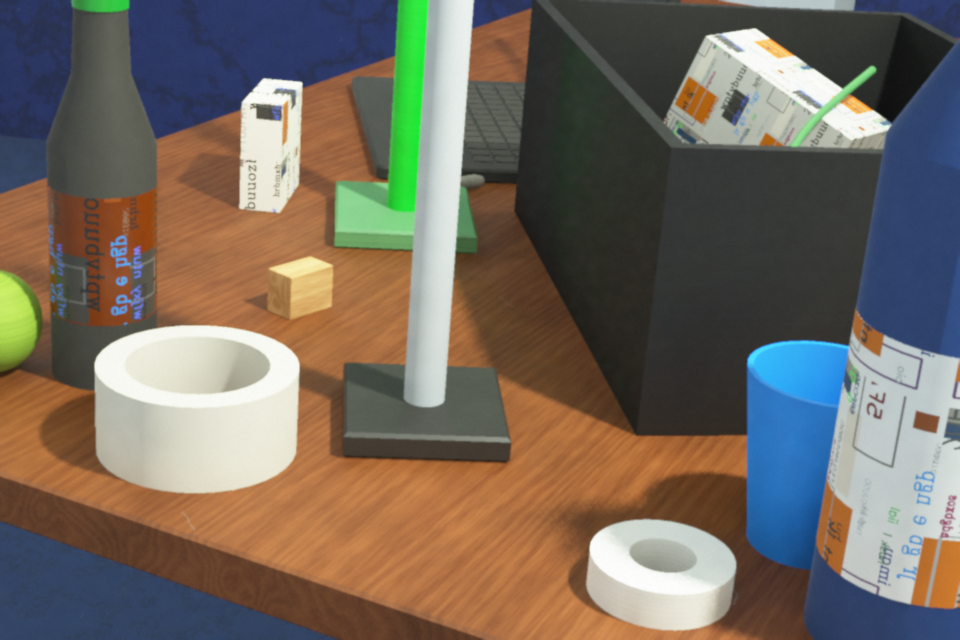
camera-to-point at [91, 411] distance (mm) = 912
depth at the bottle seen at [100, 199] (mm) = 894
farther one between the block seen at [300, 288] and the point at [479, 136] = point at [479, 136]
larger camera distance the point at [581, 239] or the point at [116, 234] = point at [581, 239]
farther from lens, the point at [162, 264] or the point at [839, 509] = point at [162, 264]
